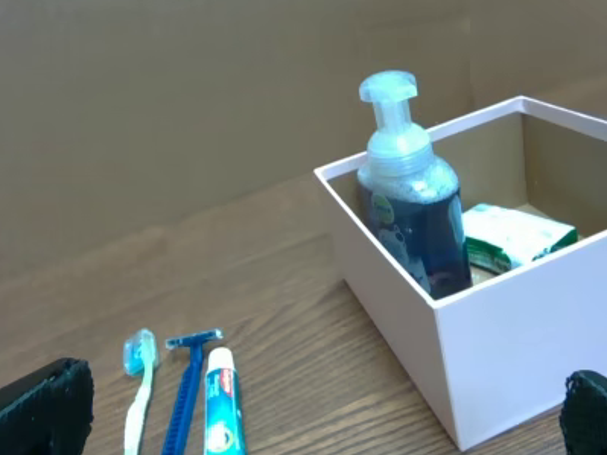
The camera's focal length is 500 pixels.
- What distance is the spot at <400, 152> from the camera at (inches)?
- 11 inches
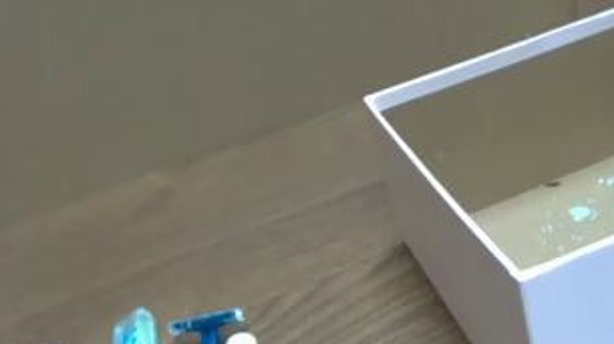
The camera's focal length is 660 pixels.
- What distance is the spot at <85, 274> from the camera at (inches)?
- 20 inches
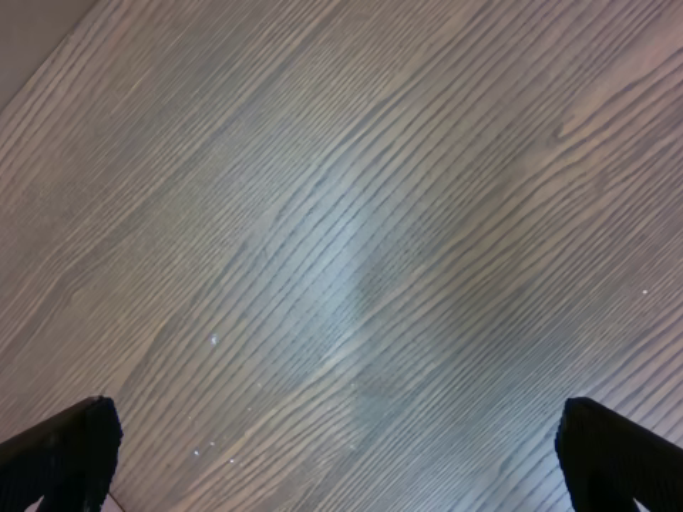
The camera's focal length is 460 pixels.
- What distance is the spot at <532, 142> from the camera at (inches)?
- 15 inches
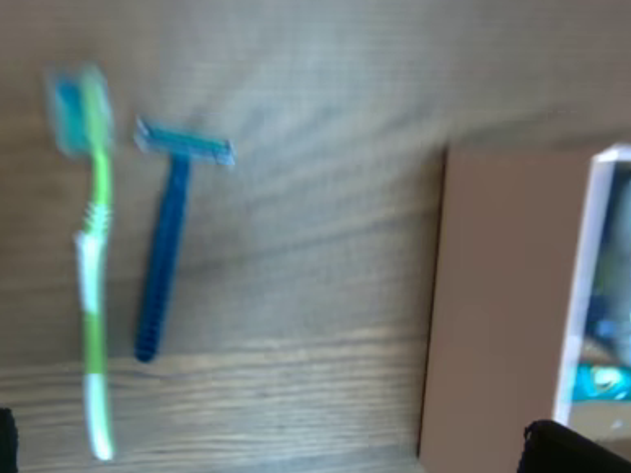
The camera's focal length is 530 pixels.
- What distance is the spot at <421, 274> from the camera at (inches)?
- 12 inches
